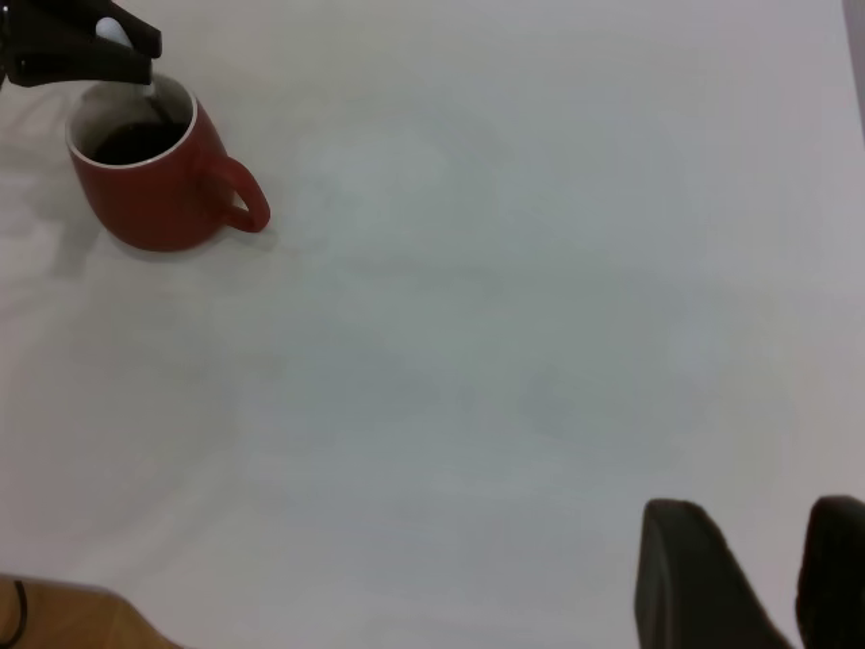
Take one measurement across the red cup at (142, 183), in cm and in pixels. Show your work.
True span ≈ 9.7 cm
Endpoints: (97, 216), (215, 130)
Span in pixels = √((215 - 97)² + (216 - 130)²) = 146 px
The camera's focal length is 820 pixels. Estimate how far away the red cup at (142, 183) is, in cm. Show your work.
Depth = focal length × true span / span in pixels = 820 × 9.7 / 146 = 54.5 cm
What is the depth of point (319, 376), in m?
0.53
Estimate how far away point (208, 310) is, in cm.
55.0
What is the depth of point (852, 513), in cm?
11.5
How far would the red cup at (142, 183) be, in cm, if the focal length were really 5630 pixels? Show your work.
Depth = focal length × true span / span in pixels = 5630 × 9.7 / 146 = 374.0 cm
